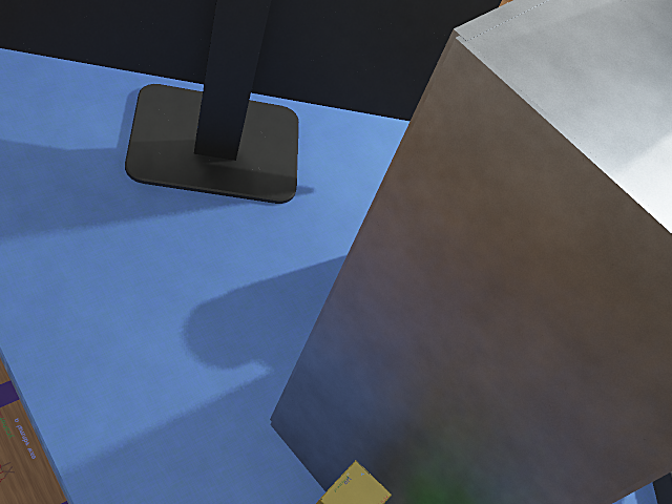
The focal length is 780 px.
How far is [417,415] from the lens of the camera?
61.1 centimetres

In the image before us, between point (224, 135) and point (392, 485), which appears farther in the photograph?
point (224, 135)

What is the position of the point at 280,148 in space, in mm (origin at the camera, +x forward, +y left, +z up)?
(1055, 75, 140)

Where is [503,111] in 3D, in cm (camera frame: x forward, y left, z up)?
(40.5, -8.7, 7.3)

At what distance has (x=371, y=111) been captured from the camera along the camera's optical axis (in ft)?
3.24

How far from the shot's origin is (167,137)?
3.340 feet

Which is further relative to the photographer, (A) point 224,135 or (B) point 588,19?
(A) point 224,135

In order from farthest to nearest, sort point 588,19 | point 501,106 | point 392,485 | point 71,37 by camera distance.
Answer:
point 71,37, point 392,485, point 588,19, point 501,106

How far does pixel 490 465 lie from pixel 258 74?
55.9 centimetres

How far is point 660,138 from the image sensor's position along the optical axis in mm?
401

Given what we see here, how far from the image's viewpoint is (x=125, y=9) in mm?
857

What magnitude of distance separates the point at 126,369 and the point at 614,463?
543 millimetres

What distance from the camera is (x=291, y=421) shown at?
2.625 feet

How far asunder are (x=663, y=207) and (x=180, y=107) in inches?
31.12

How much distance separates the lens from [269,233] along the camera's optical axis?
3.234 feet

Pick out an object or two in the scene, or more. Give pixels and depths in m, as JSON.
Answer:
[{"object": "monitor", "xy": [235, 64], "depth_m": 0.887}]

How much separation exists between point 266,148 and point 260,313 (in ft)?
0.81

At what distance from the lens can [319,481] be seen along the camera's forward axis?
0.82m
